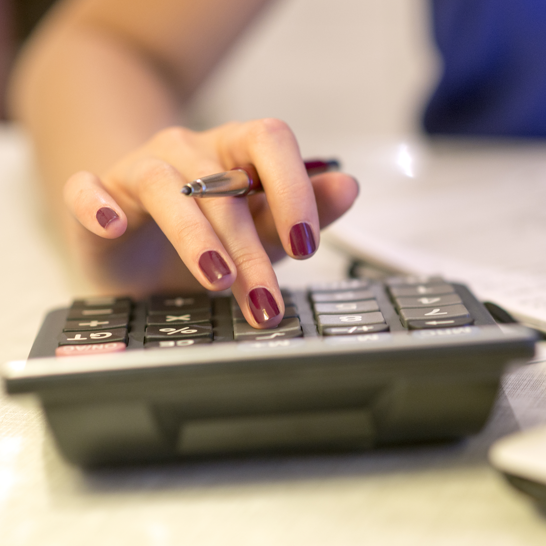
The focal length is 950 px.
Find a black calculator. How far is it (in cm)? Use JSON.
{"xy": [269, 373], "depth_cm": 25.6}
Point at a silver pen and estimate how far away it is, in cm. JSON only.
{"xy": [244, 180], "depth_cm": 33.3}
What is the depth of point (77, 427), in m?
0.26
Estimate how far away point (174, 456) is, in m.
0.27
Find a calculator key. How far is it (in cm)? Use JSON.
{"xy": [90, 348], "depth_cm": 27.3}
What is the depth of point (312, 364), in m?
0.26
